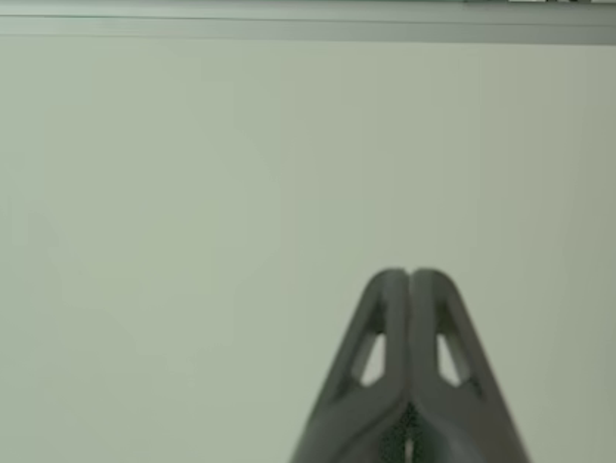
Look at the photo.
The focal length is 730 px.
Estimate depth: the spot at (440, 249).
around 79.3 centimeters
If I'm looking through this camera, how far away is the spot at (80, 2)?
around 71.8 centimeters
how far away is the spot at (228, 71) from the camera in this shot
around 72.5 centimeters
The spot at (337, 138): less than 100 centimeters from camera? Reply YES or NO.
YES
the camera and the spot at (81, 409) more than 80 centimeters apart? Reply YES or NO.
YES
